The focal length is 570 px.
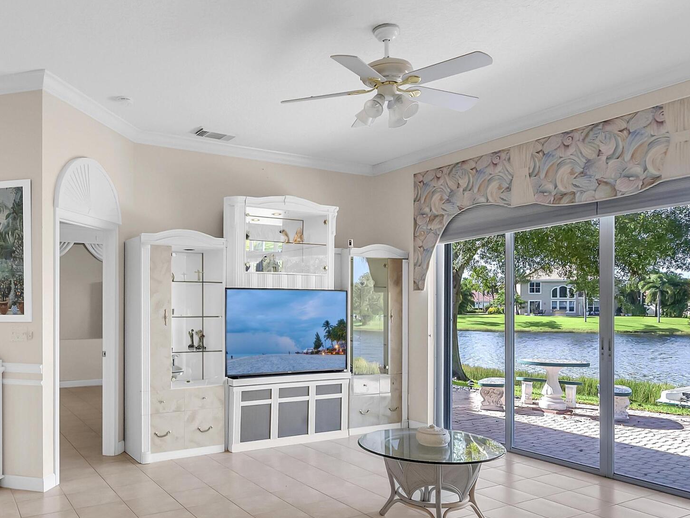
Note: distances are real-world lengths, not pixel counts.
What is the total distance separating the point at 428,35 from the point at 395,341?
338 cm

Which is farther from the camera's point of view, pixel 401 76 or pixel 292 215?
pixel 292 215

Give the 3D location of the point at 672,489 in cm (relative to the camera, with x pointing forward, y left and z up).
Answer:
(459, -235, -173)

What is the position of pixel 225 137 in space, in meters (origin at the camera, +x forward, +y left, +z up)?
(5.56, 1.21, 1.16)

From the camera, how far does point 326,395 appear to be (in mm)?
5729

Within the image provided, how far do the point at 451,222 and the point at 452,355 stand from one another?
1.39 m

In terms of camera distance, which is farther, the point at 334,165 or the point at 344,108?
the point at 334,165

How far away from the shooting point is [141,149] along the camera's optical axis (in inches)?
209

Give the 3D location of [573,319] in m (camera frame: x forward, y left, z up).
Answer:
(5.30, -1.88, -0.55)

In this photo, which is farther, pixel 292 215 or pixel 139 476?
pixel 292 215

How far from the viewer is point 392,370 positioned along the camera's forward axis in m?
6.24

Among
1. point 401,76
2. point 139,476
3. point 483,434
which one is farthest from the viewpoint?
point 483,434

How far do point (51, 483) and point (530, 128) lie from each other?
16.0 ft

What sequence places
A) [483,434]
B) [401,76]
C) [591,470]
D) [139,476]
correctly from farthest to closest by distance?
[483,434] > [591,470] > [139,476] > [401,76]

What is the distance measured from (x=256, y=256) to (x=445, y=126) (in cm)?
208

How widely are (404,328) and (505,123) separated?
2.24 m

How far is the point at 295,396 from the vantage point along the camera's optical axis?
551cm

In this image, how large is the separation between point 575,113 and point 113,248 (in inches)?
159

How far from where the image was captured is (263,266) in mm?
5628

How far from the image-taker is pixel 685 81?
444cm

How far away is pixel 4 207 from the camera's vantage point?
12.8 ft

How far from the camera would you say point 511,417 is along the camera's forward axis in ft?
18.7

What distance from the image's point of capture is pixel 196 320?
524 centimetres
